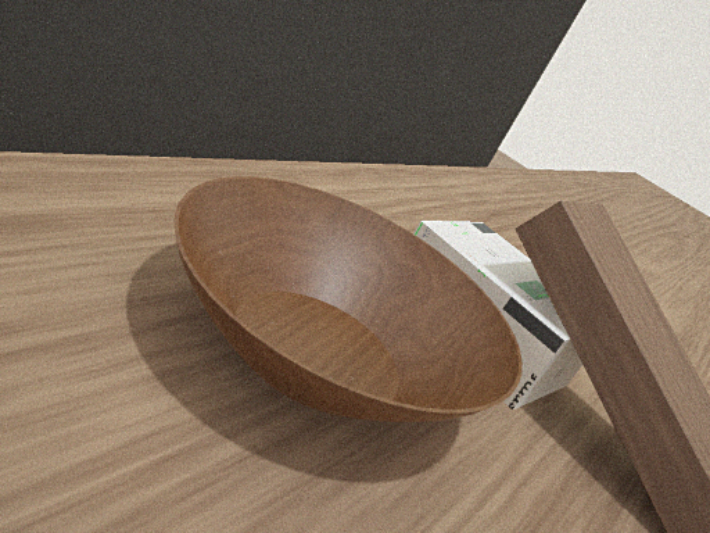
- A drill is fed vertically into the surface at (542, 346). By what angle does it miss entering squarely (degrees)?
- approx. 90°
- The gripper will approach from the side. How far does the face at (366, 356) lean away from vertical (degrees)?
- approx. 90°
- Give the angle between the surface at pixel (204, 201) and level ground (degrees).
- approx. 58°
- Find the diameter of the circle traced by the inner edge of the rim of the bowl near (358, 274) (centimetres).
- approx. 15.9 cm
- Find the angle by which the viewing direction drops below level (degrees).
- approx. 25°
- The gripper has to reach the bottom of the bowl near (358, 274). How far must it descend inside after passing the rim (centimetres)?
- approx. 4.3 cm
